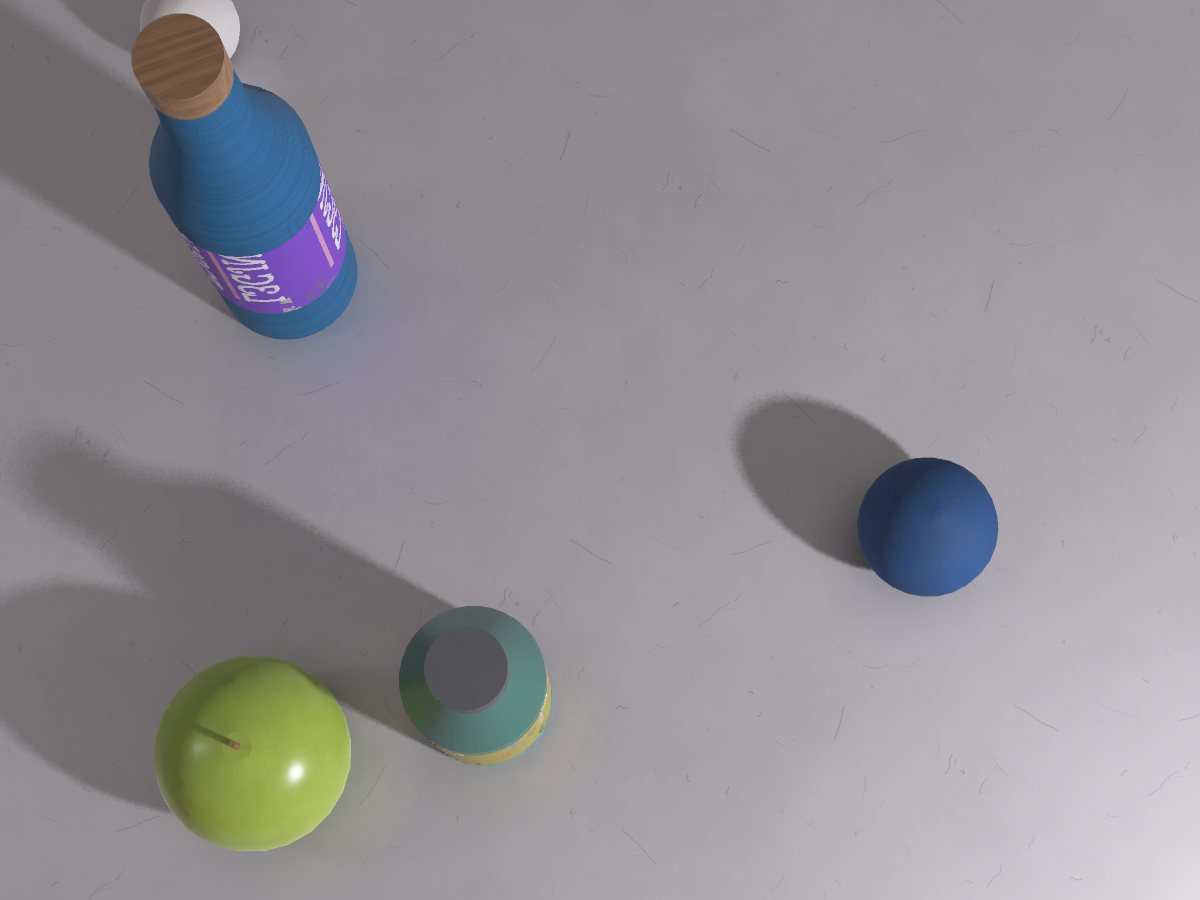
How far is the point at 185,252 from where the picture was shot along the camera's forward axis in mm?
879

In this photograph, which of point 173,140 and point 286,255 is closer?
point 173,140

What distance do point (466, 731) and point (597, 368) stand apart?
0.634ft

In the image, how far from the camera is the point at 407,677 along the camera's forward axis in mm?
751

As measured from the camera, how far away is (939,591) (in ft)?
2.66

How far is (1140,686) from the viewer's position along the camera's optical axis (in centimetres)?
83.6

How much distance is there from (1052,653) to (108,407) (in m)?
0.41

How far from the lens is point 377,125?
892mm

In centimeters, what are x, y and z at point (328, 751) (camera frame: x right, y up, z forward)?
(-10.5, -11.6, 77.8)

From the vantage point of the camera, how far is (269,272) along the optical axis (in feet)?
2.56

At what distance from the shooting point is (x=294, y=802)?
0.77m

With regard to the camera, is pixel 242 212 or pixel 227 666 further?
pixel 227 666

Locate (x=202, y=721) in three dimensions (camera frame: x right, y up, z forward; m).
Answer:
(-0.151, -0.103, 0.767)

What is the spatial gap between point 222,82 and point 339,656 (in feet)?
0.91

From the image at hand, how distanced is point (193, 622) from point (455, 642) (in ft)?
0.55

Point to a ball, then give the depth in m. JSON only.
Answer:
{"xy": [927, 526], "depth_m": 0.794}

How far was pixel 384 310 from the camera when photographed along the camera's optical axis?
34.38 inches

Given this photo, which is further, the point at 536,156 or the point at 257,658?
the point at 536,156
